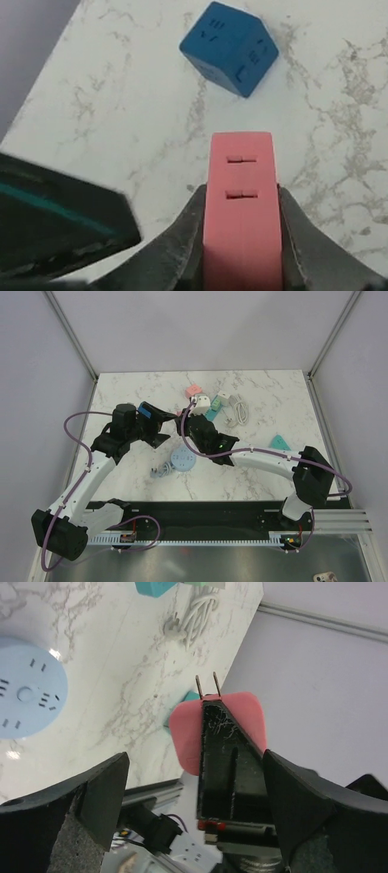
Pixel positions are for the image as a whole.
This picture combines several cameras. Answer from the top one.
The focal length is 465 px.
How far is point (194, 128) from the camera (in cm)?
45.9
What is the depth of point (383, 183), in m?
0.363
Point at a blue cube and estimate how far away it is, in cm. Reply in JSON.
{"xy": [229, 50], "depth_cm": 40.8}
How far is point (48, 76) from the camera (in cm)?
58.9
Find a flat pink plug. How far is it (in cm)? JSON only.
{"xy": [242, 274], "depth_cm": 9.2}
